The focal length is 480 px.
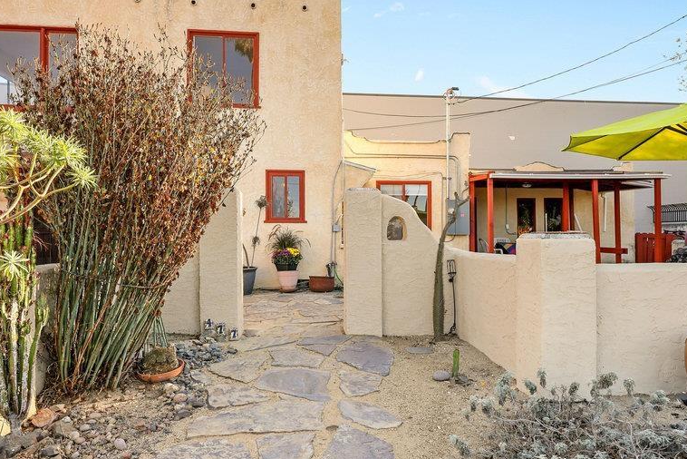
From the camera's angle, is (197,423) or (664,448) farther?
(197,423)

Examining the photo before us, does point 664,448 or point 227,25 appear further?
point 227,25

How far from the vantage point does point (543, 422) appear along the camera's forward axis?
2.97m

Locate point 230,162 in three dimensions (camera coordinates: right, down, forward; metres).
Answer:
(-1.02, -0.61, 4.38)

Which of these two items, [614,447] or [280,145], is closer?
[614,447]

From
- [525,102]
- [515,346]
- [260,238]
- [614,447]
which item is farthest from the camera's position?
[525,102]

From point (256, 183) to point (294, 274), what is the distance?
200 centimetres

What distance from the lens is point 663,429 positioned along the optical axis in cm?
277

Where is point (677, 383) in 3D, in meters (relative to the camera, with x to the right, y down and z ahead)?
(2.73, 1.25, 3.89)

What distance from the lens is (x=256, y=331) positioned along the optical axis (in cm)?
602

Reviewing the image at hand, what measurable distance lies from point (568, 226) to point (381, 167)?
482 centimetres

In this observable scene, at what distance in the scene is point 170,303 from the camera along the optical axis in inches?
221

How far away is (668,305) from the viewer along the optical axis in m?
3.87

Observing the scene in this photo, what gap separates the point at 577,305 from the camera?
3.64 m

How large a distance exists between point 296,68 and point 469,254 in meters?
6.32

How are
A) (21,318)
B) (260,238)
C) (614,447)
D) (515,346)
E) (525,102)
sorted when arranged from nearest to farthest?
1. (614,447)
2. (21,318)
3. (515,346)
4. (260,238)
5. (525,102)

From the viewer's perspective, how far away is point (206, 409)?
3627 millimetres

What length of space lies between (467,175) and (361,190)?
23.1 ft

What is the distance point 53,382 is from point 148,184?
1607mm

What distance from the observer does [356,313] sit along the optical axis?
226 inches

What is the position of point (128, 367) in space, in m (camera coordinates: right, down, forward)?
(-1.74, 1.11, 3.92)

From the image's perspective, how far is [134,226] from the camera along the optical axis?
3736mm

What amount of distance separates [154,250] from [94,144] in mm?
910
